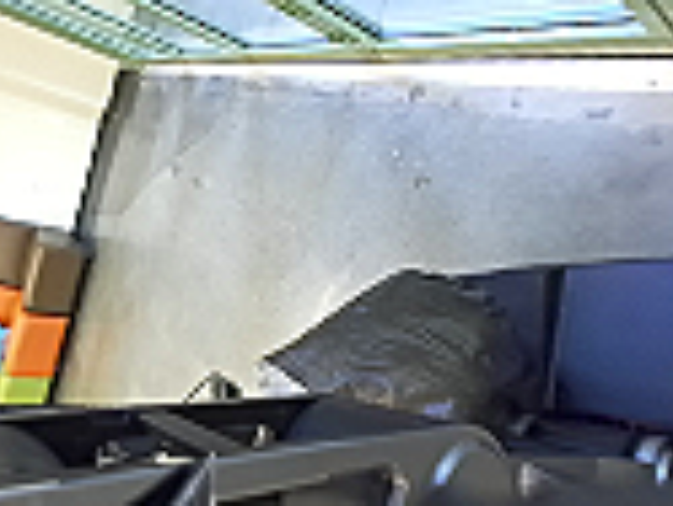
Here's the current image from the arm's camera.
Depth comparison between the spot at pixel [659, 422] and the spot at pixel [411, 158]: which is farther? the spot at pixel [411, 158]
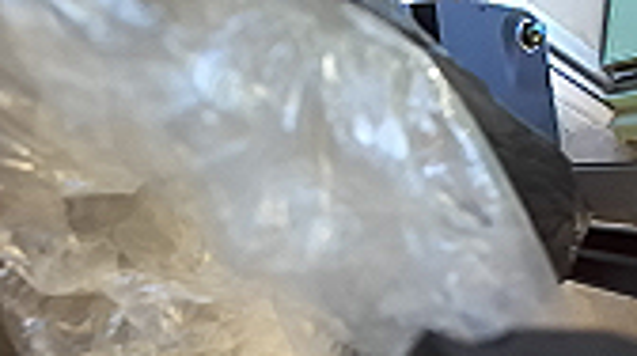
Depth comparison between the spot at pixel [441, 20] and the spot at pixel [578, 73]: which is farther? the spot at pixel [578, 73]
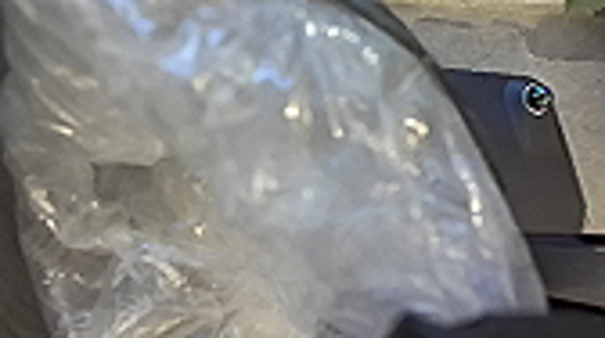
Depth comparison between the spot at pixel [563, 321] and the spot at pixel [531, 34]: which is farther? the spot at pixel [531, 34]
